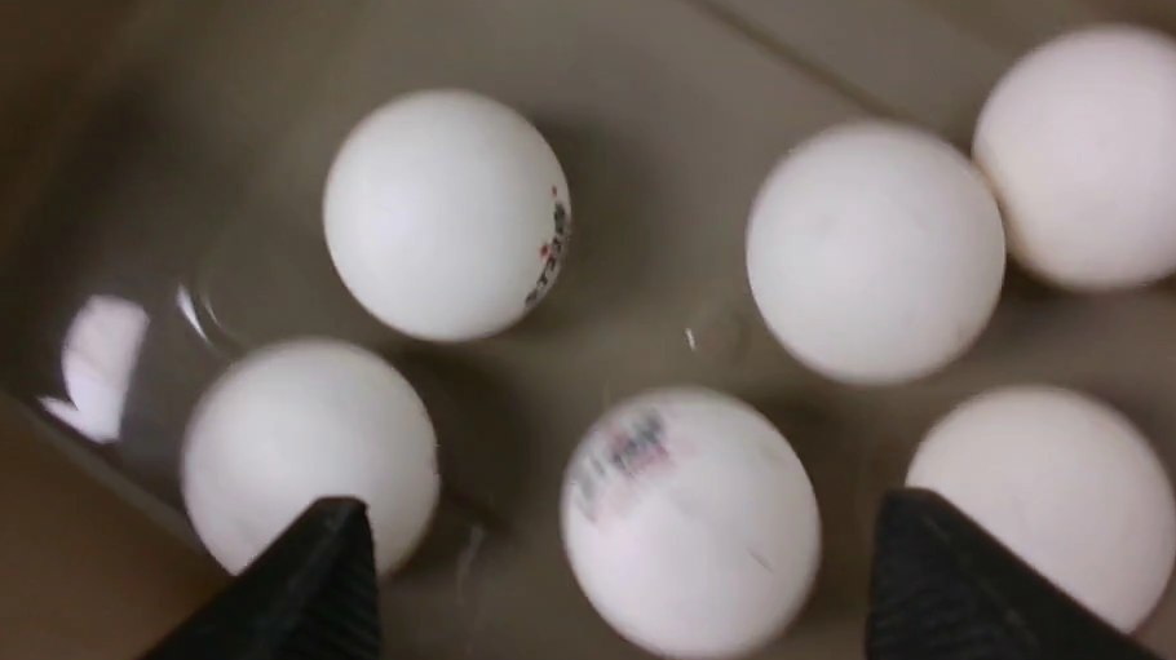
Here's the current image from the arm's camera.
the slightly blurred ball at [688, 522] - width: 3.9 cm.
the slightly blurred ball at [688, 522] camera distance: 17.1 cm.
